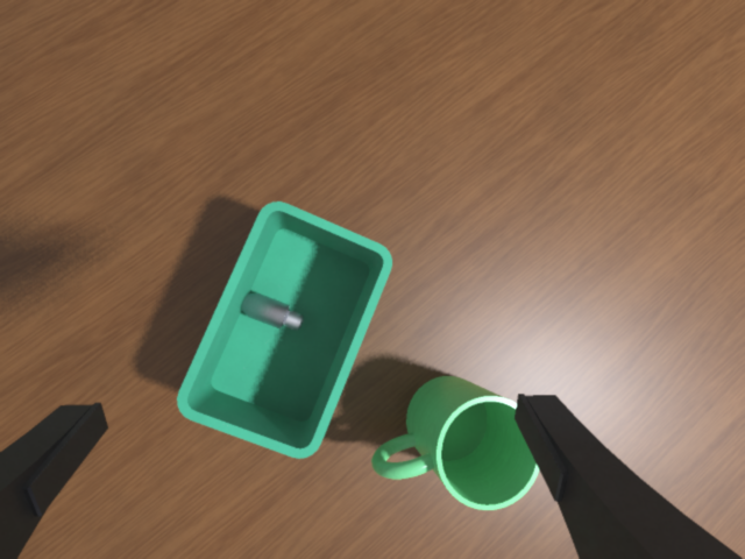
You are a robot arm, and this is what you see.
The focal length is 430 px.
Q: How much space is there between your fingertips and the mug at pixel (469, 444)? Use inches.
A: 11.6 in
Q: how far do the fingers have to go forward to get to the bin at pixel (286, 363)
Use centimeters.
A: 21.2 cm
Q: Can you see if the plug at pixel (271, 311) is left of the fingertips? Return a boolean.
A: true
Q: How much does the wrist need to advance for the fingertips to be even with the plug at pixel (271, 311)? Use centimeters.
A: 21.1 cm
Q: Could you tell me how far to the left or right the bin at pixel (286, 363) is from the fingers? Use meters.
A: 0.047 m left
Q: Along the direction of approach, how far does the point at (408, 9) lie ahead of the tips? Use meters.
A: 0.355 m
